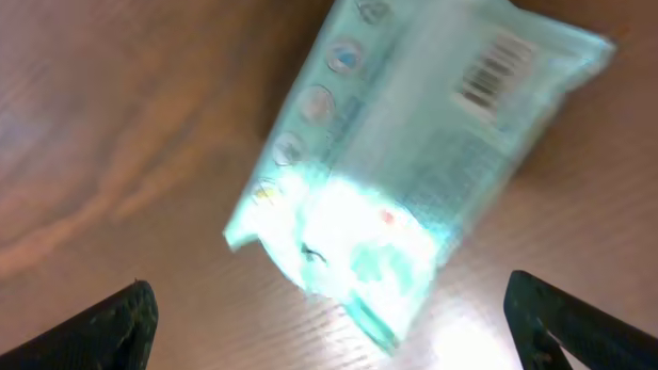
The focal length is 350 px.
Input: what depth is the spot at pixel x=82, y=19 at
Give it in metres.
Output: 0.156
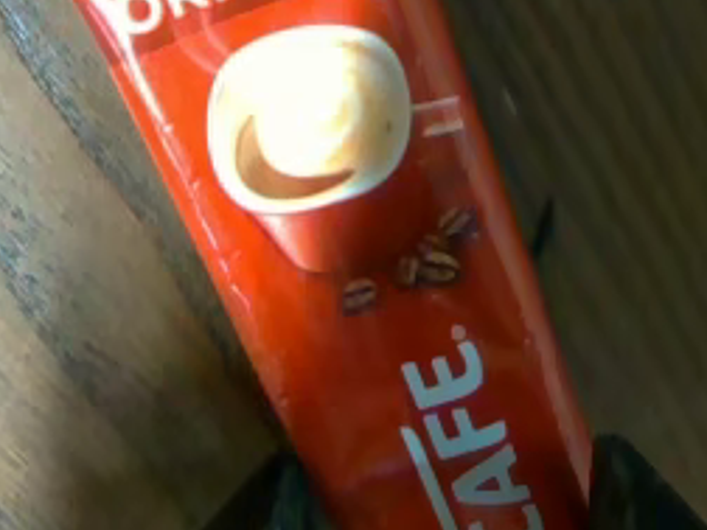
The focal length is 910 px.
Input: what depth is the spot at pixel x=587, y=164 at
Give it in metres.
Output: 0.098
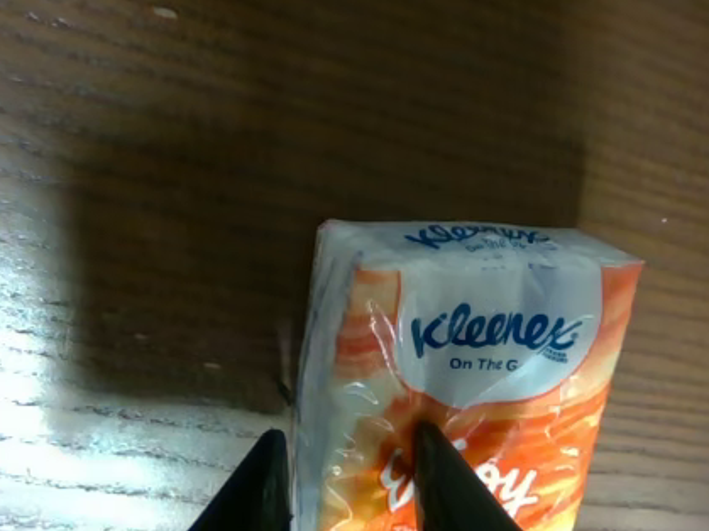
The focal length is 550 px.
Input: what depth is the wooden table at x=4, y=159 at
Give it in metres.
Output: 0.079
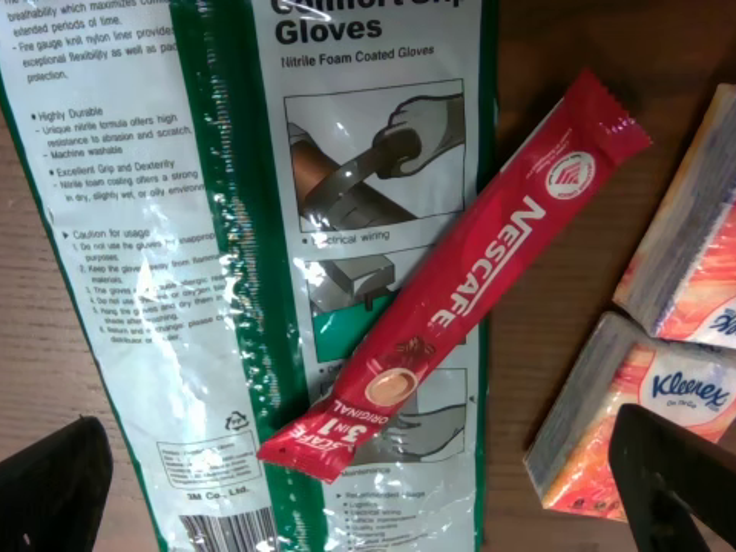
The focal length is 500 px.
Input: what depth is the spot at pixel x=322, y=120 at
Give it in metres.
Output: 0.133
